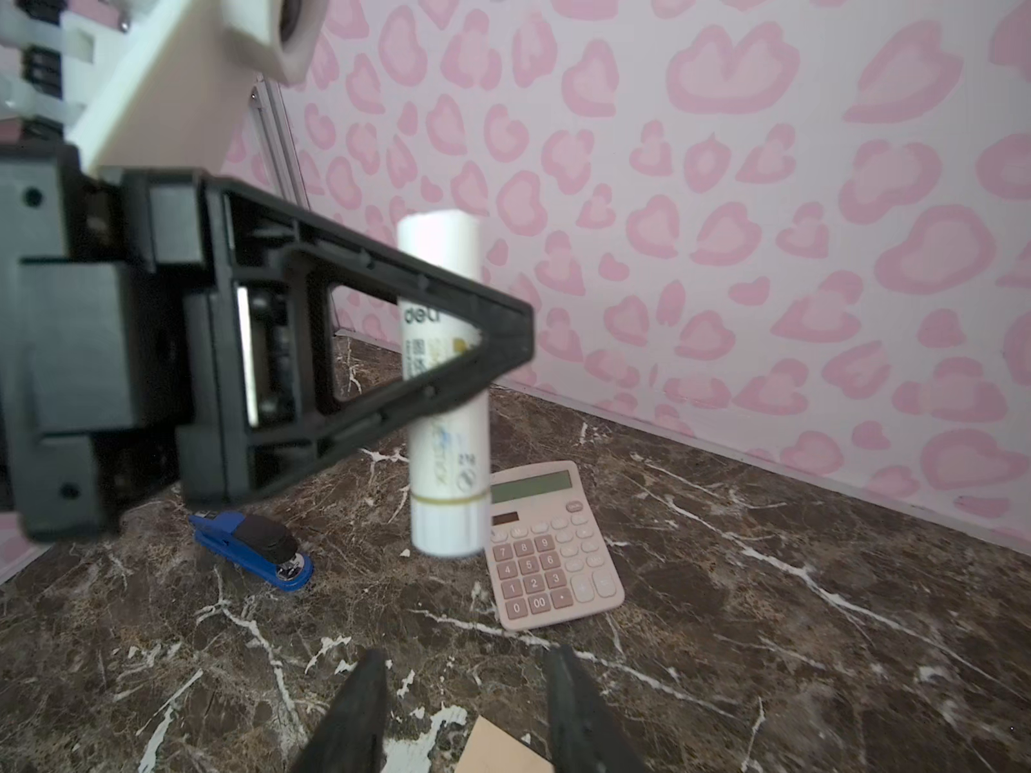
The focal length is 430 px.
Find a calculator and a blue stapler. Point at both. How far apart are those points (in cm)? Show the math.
Calculator: pixel (548, 559), depth ≈ 42.2 cm
Blue stapler: pixel (256, 543), depth ≈ 42.1 cm
Difference in the image plane ≈ 28.4 cm
Depth difference = 42.2 − 42.1 = 0.1 cm
Straight-line distance = √(difference in the image plane² + depth difference²) = √(28.4² + 0.1²) = 28.4 cm
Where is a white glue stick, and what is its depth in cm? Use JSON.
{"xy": [450, 438], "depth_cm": 12.1}
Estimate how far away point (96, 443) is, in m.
0.074
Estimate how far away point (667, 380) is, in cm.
56.2
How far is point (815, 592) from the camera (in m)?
0.404
